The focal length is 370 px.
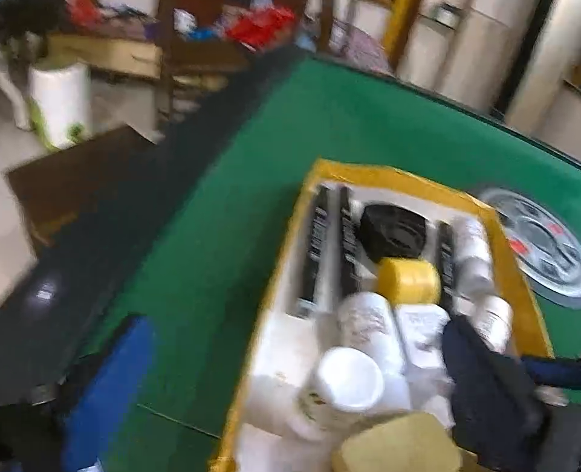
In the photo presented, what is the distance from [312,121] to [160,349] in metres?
0.36

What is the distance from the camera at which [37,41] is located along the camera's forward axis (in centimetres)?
186.0

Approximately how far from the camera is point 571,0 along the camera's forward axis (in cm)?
121.5

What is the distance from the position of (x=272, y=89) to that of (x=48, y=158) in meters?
0.56

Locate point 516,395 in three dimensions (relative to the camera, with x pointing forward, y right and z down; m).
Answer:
(0.065, 0.049, 0.036)

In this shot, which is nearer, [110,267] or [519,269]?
[110,267]

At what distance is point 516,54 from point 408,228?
6.429 ft

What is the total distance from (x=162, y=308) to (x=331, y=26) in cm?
151.9

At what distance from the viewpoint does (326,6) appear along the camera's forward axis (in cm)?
132.9

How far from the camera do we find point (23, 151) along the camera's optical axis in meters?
1.36

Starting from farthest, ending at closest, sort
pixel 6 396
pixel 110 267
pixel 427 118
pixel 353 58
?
pixel 353 58 → pixel 427 118 → pixel 110 267 → pixel 6 396

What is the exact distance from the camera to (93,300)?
0.677 ft

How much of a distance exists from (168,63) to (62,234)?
1233 millimetres

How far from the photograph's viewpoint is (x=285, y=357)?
215 mm

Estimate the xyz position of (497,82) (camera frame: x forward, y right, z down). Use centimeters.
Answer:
(177.7, 120.6, -87.2)

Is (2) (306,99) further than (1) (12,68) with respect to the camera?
No

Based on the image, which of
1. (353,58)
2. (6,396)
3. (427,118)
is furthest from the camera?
(353,58)

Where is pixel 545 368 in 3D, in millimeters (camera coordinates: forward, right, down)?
(173, 150, 82)

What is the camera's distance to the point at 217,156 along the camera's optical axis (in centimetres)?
35.6

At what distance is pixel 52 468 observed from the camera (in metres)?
0.05

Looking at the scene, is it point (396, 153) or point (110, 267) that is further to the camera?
point (396, 153)

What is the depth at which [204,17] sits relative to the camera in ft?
6.76

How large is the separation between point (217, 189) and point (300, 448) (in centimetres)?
22.3
